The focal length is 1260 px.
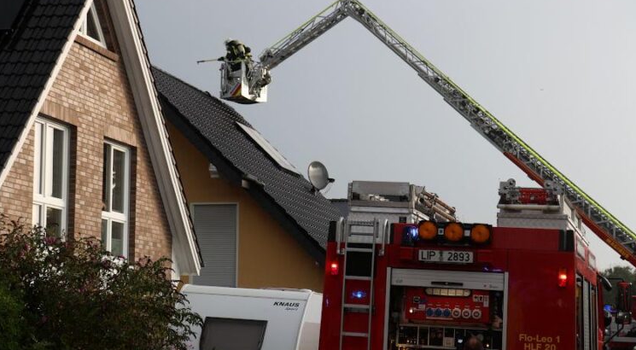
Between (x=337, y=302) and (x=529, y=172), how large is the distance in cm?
2553

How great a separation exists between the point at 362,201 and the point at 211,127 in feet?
42.7

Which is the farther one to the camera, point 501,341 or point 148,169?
point 148,169

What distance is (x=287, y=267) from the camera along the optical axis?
26753 mm

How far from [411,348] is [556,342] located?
5.23 feet

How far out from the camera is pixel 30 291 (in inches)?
463

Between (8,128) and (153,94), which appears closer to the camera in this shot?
(8,128)

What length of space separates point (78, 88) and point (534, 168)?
23.4 m

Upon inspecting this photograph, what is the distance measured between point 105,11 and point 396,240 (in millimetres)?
6883

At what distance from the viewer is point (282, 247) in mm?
26832

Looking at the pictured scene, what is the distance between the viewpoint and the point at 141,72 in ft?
62.6

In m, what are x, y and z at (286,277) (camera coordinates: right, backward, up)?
(-0.67, -26.71, -2.16)

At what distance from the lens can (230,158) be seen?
27.0 meters

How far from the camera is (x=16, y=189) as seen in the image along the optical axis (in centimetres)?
1562

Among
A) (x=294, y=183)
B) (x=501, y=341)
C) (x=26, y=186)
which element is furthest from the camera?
(x=294, y=183)

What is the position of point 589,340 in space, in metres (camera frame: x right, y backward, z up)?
(3.09, -14.37, -1.88)

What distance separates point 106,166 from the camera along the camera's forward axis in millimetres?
18878

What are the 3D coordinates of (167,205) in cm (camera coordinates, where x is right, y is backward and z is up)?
(-245, -2059, -49)

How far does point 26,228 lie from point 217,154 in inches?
457

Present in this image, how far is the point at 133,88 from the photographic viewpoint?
63.2ft

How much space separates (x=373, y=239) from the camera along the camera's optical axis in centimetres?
1370

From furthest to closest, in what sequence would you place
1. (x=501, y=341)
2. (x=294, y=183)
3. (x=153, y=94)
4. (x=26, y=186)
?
(x=294, y=183)
(x=153, y=94)
(x=26, y=186)
(x=501, y=341)

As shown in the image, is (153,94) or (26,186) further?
(153,94)
